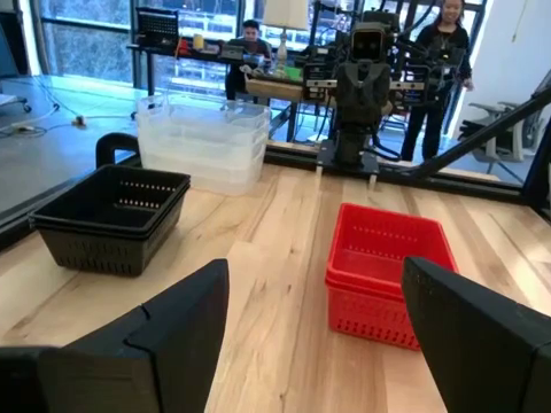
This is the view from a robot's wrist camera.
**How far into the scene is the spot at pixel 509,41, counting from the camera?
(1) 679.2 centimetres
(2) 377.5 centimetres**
2

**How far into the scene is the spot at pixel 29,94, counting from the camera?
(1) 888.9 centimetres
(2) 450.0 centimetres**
2

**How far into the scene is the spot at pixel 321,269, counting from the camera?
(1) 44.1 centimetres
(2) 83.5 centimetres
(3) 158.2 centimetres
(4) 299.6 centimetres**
1

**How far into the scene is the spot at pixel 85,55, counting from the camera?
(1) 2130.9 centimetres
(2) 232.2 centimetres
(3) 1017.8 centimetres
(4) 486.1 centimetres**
4

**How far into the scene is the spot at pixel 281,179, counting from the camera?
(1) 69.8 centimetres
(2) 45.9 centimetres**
1

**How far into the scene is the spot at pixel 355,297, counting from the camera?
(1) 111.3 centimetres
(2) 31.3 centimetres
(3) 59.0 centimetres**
2

